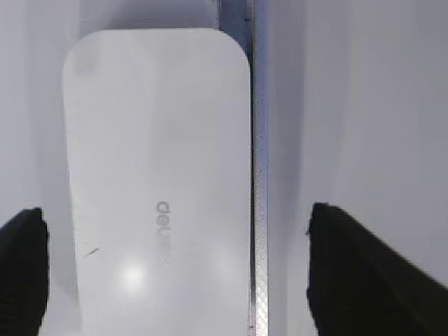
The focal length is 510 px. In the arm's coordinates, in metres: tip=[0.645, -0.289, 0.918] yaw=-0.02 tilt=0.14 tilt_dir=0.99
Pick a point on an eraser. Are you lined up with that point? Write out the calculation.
Eraser: at (157, 201)
Going straight down, the gripper lands at: (162, 161)
Gap right in the image ≈ -0.002 m
Gap up in the image ≈ -0.015 m
Image right, in the arm's axes = (cos(yaw), sin(yaw)) = (cos(-0.02), sin(-0.02)) = (1.000, -0.020)
Image up, in the arm's axes = (-sin(yaw), cos(yaw)) = (0.020, 1.000)
Move = gap right × image right + gap up × image up = -0.002 × (1.000, -0.020) + (-0.015) × (0.020, 1.000) = (-0.002, -0.015) m
New position = tip + move = (0.645, -0.289) + (-0.002, -0.015) = (0.643, -0.304) m
Distance to move = √((-0.002)² + (-0.015)²) = 0.015 m
Lined up (within 0.02 m)? 0.015 < 0.02, so yes
